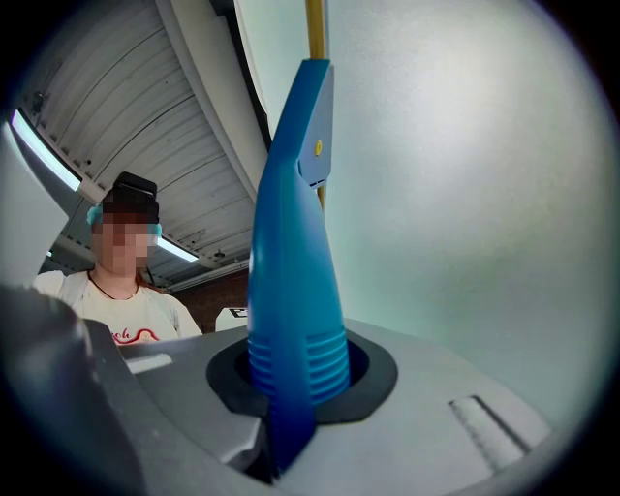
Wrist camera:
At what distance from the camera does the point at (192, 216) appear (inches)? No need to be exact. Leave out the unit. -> 75
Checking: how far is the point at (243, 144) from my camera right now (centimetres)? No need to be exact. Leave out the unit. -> 115
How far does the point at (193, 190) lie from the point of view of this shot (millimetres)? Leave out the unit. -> 1562
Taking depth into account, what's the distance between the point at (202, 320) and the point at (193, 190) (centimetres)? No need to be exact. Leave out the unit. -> 305
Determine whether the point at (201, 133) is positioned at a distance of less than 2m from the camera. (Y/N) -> Y
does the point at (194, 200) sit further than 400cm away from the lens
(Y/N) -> N
